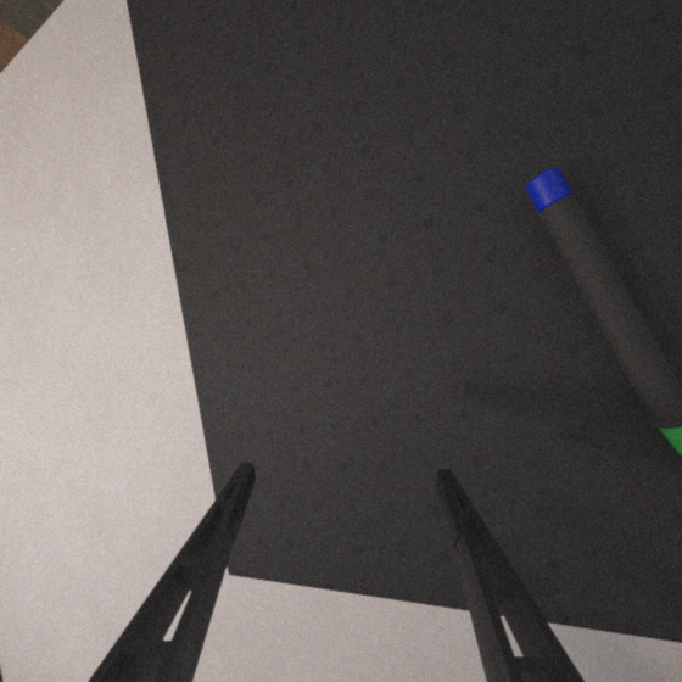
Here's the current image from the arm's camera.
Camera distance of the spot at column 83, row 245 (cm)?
about 28.4 cm
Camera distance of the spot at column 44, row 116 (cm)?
about 29.7 cm
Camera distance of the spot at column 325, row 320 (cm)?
about 19.1 cm
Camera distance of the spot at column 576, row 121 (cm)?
about 13.8 cm
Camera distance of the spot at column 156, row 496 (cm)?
about 26.2 cm
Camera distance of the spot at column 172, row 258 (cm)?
about 24.1 cm
